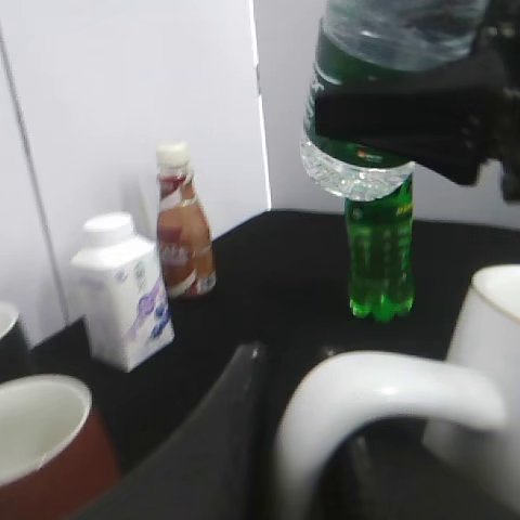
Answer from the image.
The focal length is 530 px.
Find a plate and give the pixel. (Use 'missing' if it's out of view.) missing
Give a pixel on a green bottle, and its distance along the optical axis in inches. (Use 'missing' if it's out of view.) [379, 254], 19 inches
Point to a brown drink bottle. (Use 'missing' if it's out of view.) [181, 238]
